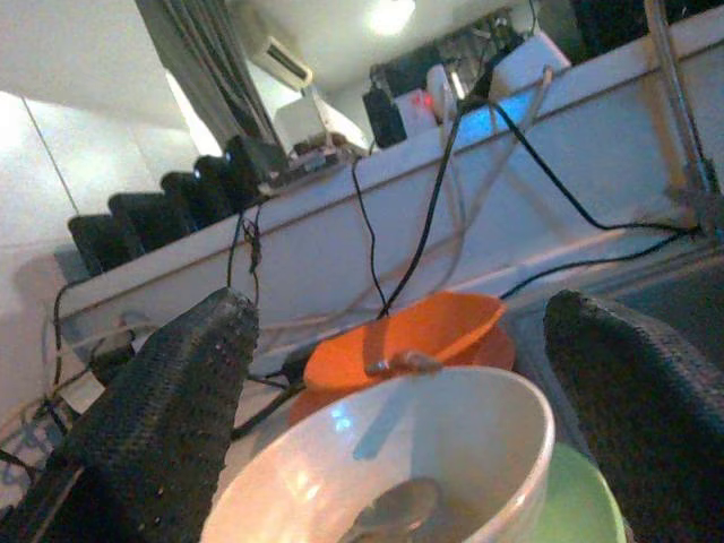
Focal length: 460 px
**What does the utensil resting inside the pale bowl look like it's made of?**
Shiny metal

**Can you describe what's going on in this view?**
The camera looks between two dark, textured gripper fingers at some dishes on a surface, with a pale bowl in front and orange and green ones near it. Behind them, black cables hang down from a white ledge that holds assorted equipment and a row of dark objects. A grey curtain, an air conditioner and a bright ceiling light are visible further back.

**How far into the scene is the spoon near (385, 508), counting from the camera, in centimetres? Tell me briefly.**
Roughly 24.2 centimeters from the viewpoint.

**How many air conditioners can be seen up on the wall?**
There is one air conditioner.

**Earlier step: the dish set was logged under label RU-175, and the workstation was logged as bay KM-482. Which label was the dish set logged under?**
RU-175

